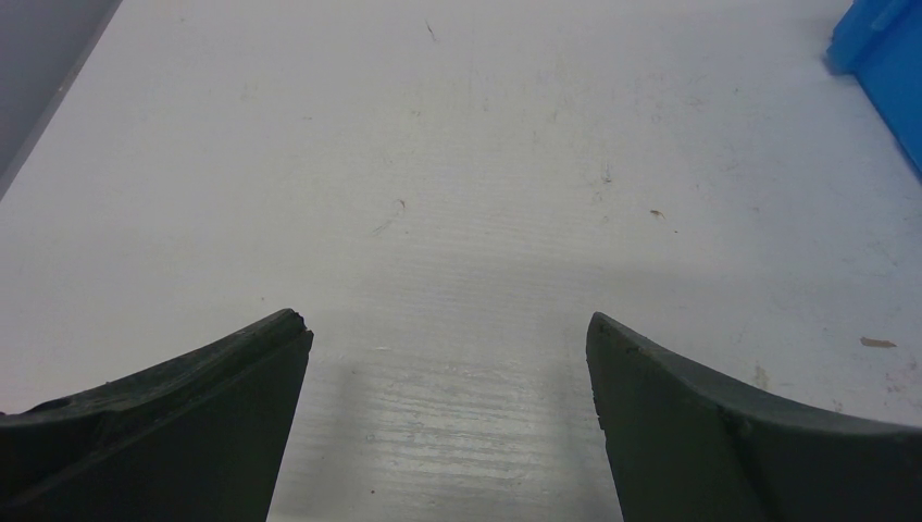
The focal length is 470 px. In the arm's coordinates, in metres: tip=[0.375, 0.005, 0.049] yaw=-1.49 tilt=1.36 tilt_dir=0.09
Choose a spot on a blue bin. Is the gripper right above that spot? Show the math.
Blue bin: pixel (875, 49)
Spot straight below the gripper: (447, 356)
Error right in the picture ≈ 0.204 m
Error up in the picture ≈ 0.146 m
Picture right, in the arm's axes = (cos(yaw), sin(yaw)) = (cos(-1.49), sin(-1.49)) = (0.081, -0.997)
Picture up, in the arm's axes = (-sin(yaw), cos(yaw)) = (0.997, 0.081)
Move = error right · picture right + error up · picture up = 0.204 · (0.081, -0.997) + 0.146 · (0.997, 0.081) = (0.162, -0.192) m
Goal = tip + move = (0.375, 0.005) + (0.162, -0.192) = (0.537, -0.187) m
Length of the move = √(0.162² + (-0.192)²) = 0.251 m
Lined up (within 0.02 m)? 0.251 ≥ 0.02, so no
